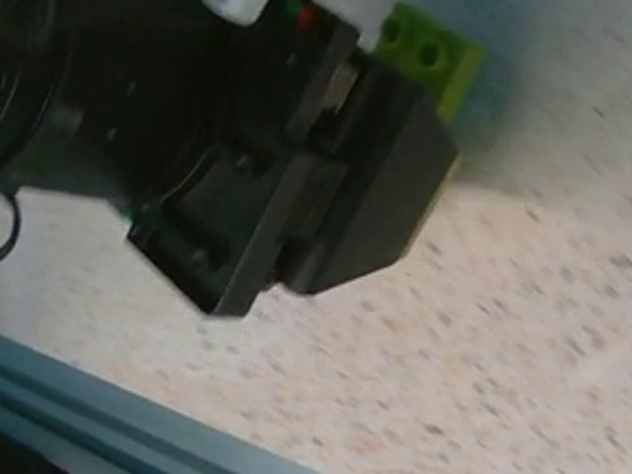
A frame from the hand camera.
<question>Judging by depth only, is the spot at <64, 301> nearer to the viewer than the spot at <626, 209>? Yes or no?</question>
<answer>no</answer>
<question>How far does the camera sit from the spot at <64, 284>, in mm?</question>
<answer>440 millimeters</answer>
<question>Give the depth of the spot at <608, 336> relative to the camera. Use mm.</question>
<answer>242 millimeters</answer>
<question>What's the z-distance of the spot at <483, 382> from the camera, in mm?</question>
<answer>270 millimeters</answer>
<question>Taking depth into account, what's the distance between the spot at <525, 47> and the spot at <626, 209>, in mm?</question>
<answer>63 millimeters</answer>
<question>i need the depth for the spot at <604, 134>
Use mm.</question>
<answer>249 millimeters</answer>
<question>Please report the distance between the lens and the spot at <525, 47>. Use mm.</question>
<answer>271 millimeters</answer>
